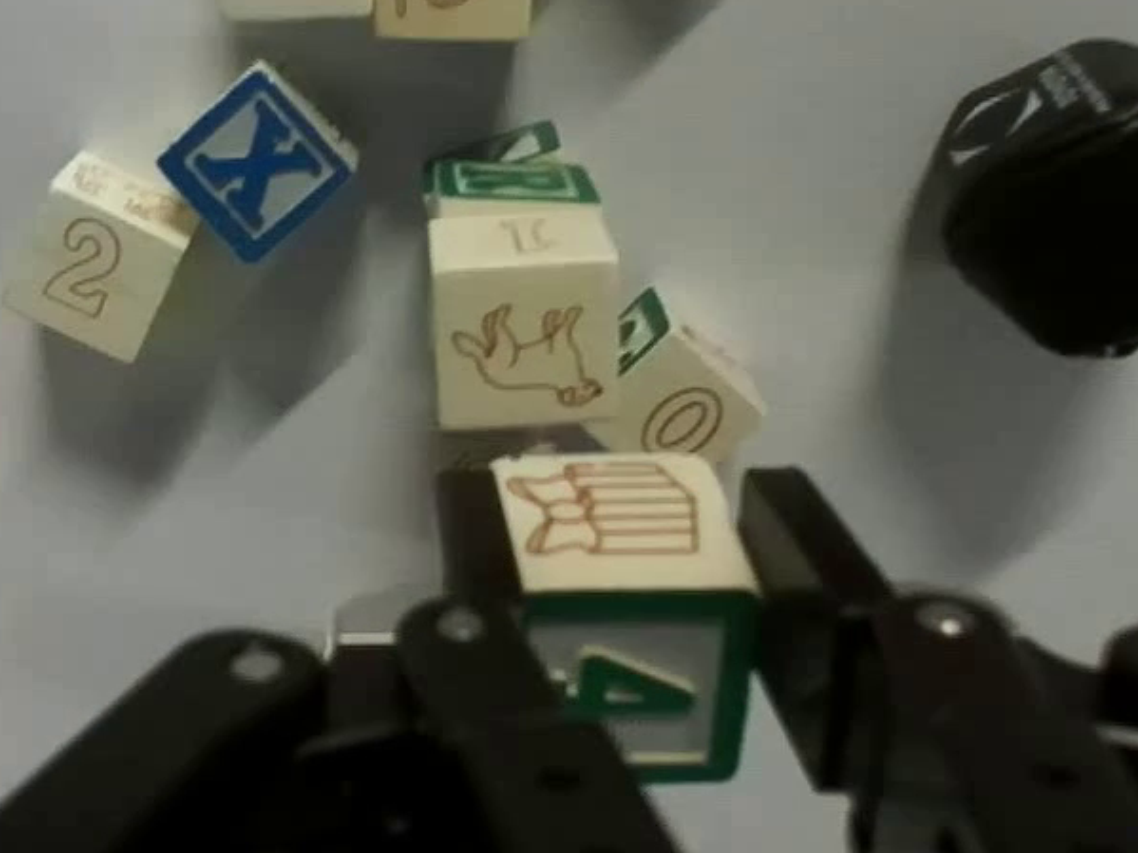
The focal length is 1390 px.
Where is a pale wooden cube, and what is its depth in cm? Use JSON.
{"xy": [109, 236], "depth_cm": 28.3}
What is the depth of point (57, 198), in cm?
28.1
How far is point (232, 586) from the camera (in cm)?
35.1
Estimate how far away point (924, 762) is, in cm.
10.7
